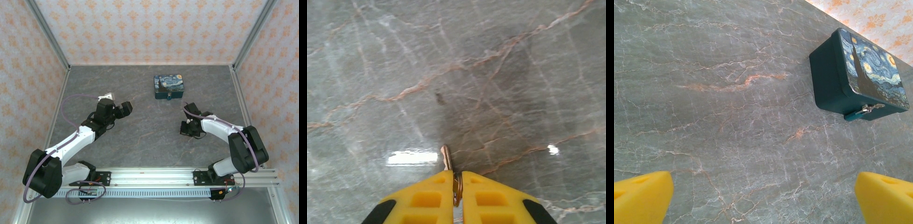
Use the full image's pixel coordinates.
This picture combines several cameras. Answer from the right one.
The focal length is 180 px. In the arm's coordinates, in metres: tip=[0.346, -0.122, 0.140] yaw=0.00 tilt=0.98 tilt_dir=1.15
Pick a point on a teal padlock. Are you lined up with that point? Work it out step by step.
Teal padlock: pixel (855, 115)
Spot straight below the gripper: (702, 186)
Error right in the picture: about 0.259 m
Error up in the picture: about 0.125 m
Picture right, in the arm's axes = (cos(yaw), sin(yaw)) = (cos(0.00), sin(0.00)) = (1.000, 0.000)
Picture up, in the arm's axes = (-sin(yaw), cos(yaw)) = (0.000, 1.000)
Move = error right * picture right + error up * picture up = 0.259 * (1.000, 0.000) + 0.125 * (0.000, 1.000) = (0.259, 0.125) m
New position = tip + move = (0.346, -0.122) + (0.259, 0.125) = (0.605, 0.003) m
Distance to move = sqrt(0.259^2 + 0.125^2) = 0.288 m
Lined up (within 0.02 m)? 0.288 >= 0.02, so no
